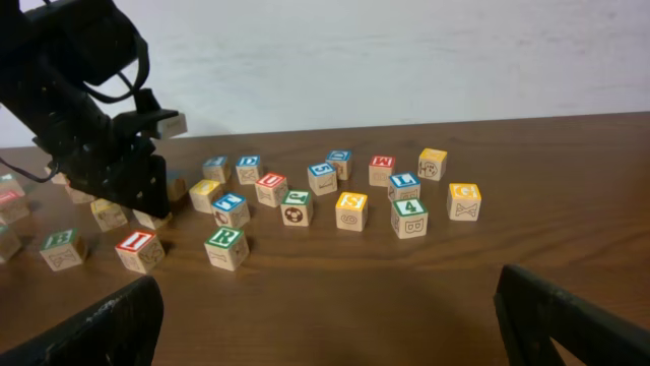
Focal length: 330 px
How far must the fingertips go to be at the block at [226, 245]? Roughly is fine.
Answer: roughly 24 cm
Determine how far the end effector tips are from the cube at [463, 197]. Roughly is fine.
Answer: The fingertips are 30 cm from the cube at [463, 197].
